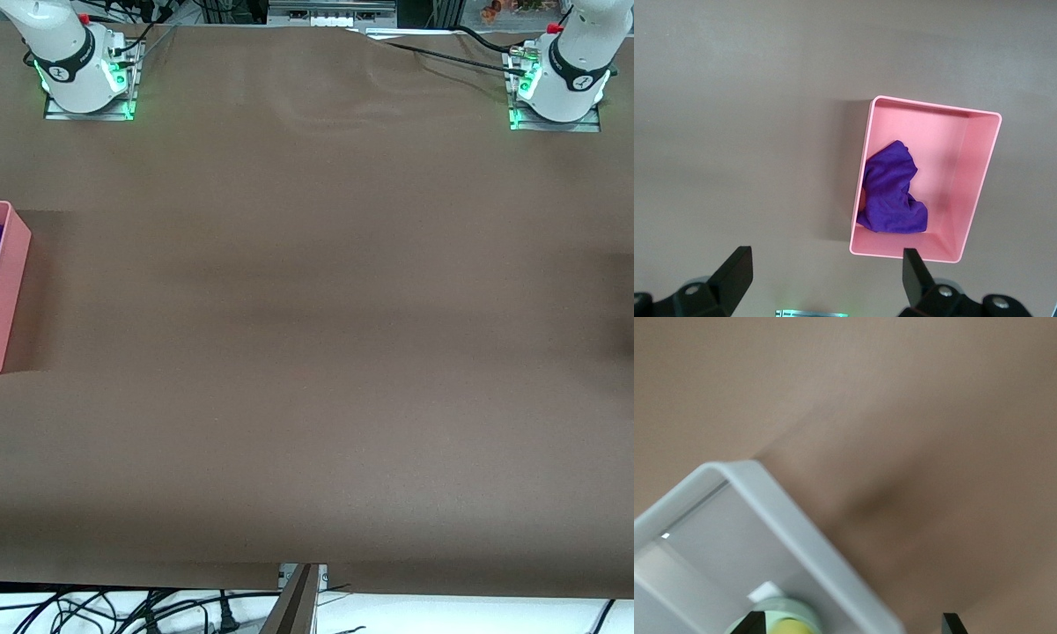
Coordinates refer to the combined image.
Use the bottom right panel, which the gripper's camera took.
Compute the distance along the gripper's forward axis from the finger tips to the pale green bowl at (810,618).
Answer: ~19.6 centimetres
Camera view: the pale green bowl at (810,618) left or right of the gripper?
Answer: left
